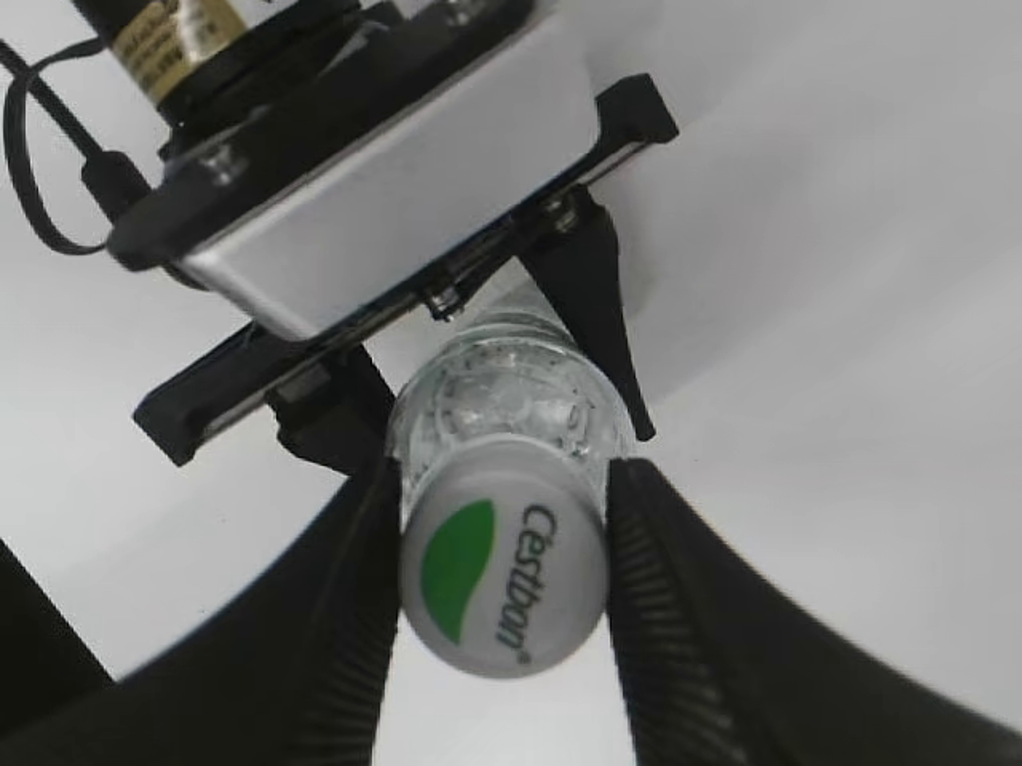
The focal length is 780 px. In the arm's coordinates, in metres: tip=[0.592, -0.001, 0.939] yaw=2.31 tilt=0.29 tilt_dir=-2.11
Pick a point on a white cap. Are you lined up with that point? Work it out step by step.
White cap: at (505, 570)
Going straight down, the gripper lands at: (507, 518)
Gap right in the picture ≈ 0.001 m
Gap up in the picture ≈ -0.001 m
Picture right, in the arm's axes = (cos(yaw), sin(yaw)) = (cos(2.31), sin(2.31)) = (-0.674, 0.739)
Picture up, in the arm's axes = (-sin(yaw), cos(yaw)) = (-0.739, -0.674)
Move = gap right × picture right + gap up × picture up = 0.001 × (-0.674, 0.739) + (-0.001) × (-0.739, -0.674) = (0.000, 0.001) m
Goal = tip + move = (0.592, -0.001) + (0.000, 0.001) = (0.592, 0.000) m
Length of the move = √(0.000² + 0.001²) = 0.001 m
Lined up (within 0.02 m)? 0.001 < 0.02, so yes
